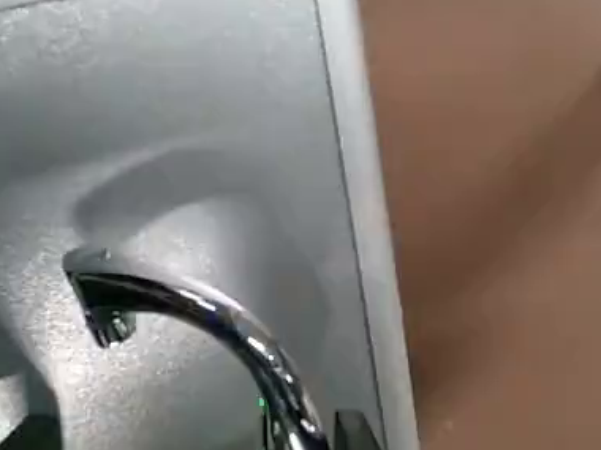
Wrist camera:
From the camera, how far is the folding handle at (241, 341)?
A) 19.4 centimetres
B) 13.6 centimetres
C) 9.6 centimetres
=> B
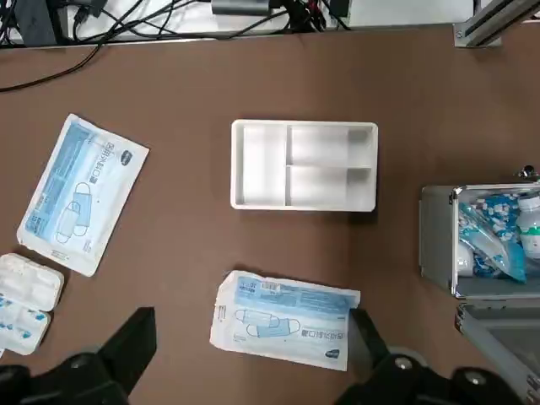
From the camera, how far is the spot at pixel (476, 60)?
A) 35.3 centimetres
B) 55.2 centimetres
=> B
